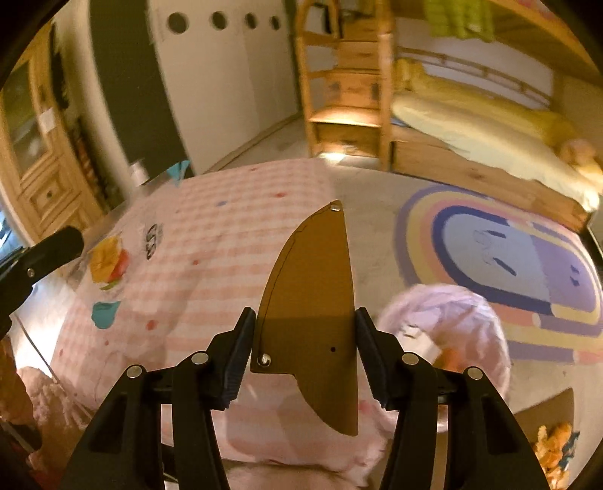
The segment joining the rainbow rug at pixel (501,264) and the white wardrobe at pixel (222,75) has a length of seventy-five inches.
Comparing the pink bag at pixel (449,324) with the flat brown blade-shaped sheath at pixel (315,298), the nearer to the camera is the flat brown blade-shaped sheath.
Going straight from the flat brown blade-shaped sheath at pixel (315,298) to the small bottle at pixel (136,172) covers twenty inches.
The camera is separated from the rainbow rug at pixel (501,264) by twenty-seven inches.
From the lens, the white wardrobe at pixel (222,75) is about forty-five inches away.
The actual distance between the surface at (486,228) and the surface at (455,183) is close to fourteen inches.
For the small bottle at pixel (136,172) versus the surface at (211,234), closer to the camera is the surface at (211,234).
